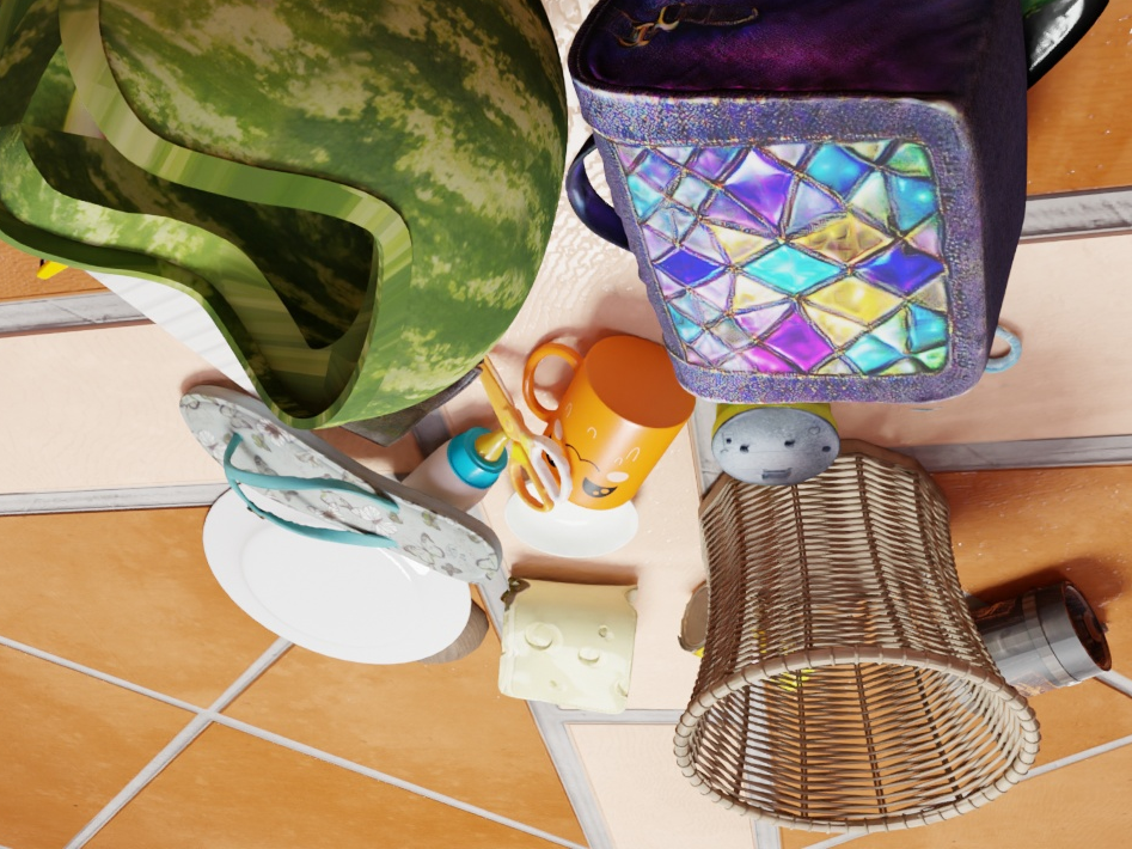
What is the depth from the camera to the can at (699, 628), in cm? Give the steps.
Edge pixels: (687, 601), (794, 689)
True size across the line of sight ≈ 11.7 cm
Apparent size = √((794 - 687)² + (689 - 601)²) = 139 px
Focal length ≈ 1100 px
Depth = focal length · true size / apparent size = 1100 · 11.7 / 139 = 92.6 cm
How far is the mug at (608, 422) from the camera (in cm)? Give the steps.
Edge pixels: (608, 335), (608, 509)
True size across the line of sight ≈ 11.7 cm
Apparent size = 509 - 335 = 174 px
Depth = focal length · true size / apparent size = 1100 · 11.7 / 174 = 74.0 cm
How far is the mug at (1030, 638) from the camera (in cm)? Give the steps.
Edge pixels: (987, 650), (1099, 619)
True size across the line of sight ≈ 9.5 cm
Apparent size = √((1099 - 987)² + (650 - 619)²) = 116 px
Depth = focal length · true size / apparent size = 1100 · 9.5 / 116 = 90.1 cm
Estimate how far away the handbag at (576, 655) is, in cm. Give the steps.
Edge pixels: (501, 647), (634, 646)
True size across the line of sight ≈ 11.6 cm
Apparent size = √((634 - 501)² + (647 - 646)²) = 133 px
Depth = focal length · true size / apparent size = 1100 · 11.6 / 133 = 95.9 cm
